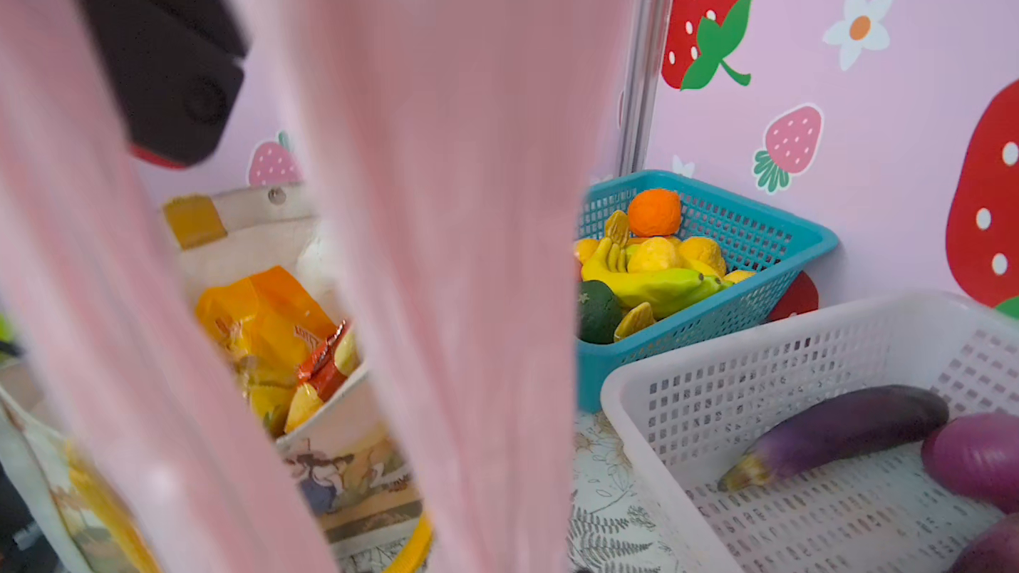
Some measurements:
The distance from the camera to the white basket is 0.344 meters.
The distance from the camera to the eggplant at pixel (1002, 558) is 0.299 meters.
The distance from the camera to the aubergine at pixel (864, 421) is 0.386 meters.
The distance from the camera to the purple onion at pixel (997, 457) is 0.334 meters.
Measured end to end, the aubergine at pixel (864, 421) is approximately 0.175 meters.
